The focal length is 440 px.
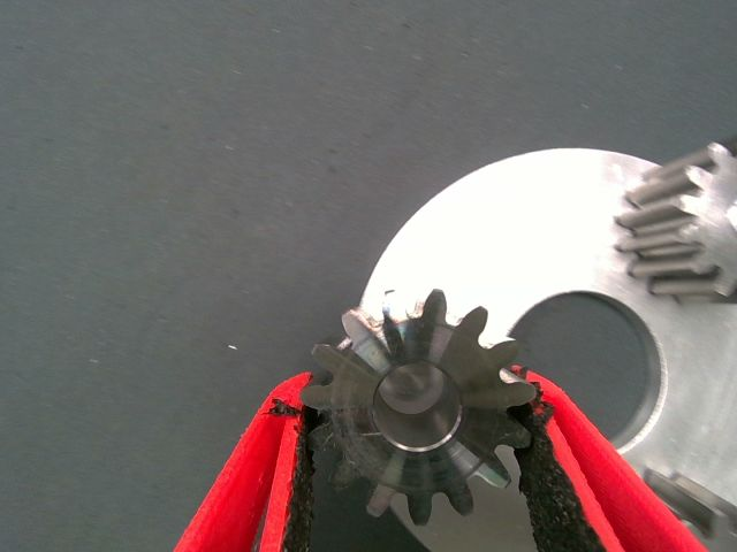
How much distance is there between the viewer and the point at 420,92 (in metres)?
0.139

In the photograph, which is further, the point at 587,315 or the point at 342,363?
the point at 587,315

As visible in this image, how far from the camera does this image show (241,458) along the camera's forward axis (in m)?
0.070

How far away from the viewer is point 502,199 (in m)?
0.131

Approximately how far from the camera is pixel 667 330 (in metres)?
0.130

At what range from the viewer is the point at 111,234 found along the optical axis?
0.135 metres

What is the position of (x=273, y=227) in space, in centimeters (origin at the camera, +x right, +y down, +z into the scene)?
(-3.1, -1.3, 13.7)

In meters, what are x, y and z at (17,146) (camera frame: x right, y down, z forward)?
(-0.111, -0.038, 0.136)

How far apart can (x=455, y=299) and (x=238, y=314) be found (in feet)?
0.216

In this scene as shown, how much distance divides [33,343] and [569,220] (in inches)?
6.57

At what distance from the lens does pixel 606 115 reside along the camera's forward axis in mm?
139

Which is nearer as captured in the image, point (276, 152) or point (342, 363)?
point (342, 363)

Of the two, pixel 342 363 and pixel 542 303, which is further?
pixel 542 303

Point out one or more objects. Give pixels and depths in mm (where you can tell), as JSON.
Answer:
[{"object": "round plate", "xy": [541, 229], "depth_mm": 130}, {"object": "larger gear", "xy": [420, 408]}, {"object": "mounted gear", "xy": [678, 219], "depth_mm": 109}]

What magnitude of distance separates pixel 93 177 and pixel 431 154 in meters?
0.105

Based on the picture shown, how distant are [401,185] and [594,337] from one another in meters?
0.076

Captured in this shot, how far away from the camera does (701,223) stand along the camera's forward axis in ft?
0.341

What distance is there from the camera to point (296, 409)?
81 mm
